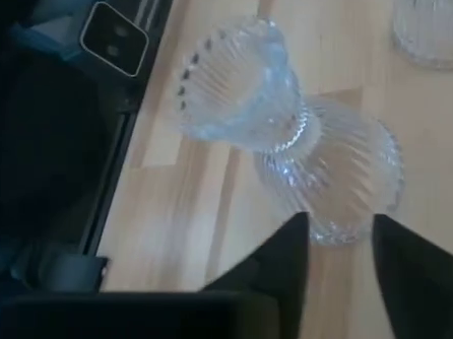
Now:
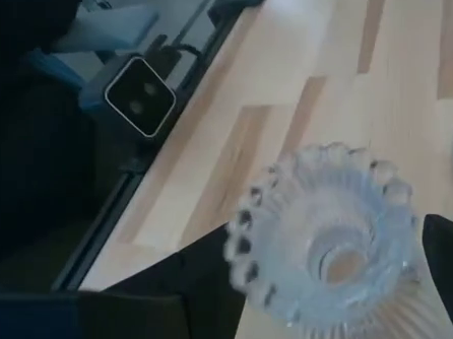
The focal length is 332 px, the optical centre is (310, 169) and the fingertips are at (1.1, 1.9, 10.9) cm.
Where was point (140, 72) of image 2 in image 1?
[107, 16]
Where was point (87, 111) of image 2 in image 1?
[72, 62]
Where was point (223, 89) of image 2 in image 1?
[188, 20]
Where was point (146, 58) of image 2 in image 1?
[109, 1]
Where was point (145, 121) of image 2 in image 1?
[125, 62]
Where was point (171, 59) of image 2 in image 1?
out of view
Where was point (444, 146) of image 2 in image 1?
[383, 30]
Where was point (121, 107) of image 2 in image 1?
[100, 52]
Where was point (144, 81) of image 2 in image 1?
[114, 25]
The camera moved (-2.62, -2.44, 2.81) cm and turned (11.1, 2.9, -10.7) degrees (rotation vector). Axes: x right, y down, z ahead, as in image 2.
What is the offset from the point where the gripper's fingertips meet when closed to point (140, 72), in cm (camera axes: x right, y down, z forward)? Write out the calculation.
In image 1: (107, 16)
Lens distortion: small, but the shift is too small to rely on once the turn is undone
Estimated depth ≈ 22.1 cm
Right of the camera = (x - centre x) * depth / focal length = (140 - 310) * 22.1 / 332 = -11.3 cm
Down from the camera = (y - centre y) * depth / focal length = (72 - 169) * 22.1 / 332 = -6.5 cm
Offset = (right, down, depth) - fingertips = (-11.3, -6.5, 22.1) - (1.1, 1.9, 10.9) = (-12.4, -8.4, 11.2) cm
Between the fingers? no
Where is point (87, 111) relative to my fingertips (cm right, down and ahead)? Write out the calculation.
In image 1: (72, 62)
Lens distortion: small
Corrected for the turn = (72, 62) rotated by (-11.1, -2.9, 10.7) degrees = (78, 84)
Parallax in y = 84 - 111 = -27 px
Pixels from centre = 84 - 169 = -85 px
Depth = (focal length * move down - pixels from centre * move ahead) / parallax = (332 * (-2.44) - (-85) * 2.81) / (-27) = (-810.08 - (-238.85)) / (-27) = -571.23 / (-27) = 21.2 cm
Right of the camera ≈ -14.4 cm
Down from the camera ≈ -3.8 cm
Offset = (right, down, depth) - fingertips = (-14.4, -3.8, 21.2) - (1.1, 1.9, 10.9) = (-15.5, -5.7, 10.3) cm
Between the fingers? no
